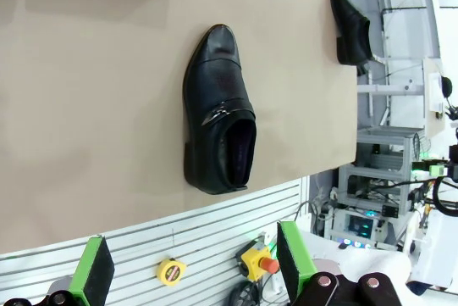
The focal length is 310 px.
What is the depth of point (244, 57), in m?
0.550
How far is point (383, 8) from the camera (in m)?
3.007
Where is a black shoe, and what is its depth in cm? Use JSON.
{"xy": [218, 151], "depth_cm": 43.4}
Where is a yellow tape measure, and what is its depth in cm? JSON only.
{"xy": [169, 271], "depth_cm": 64.6}
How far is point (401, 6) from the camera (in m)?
2.751
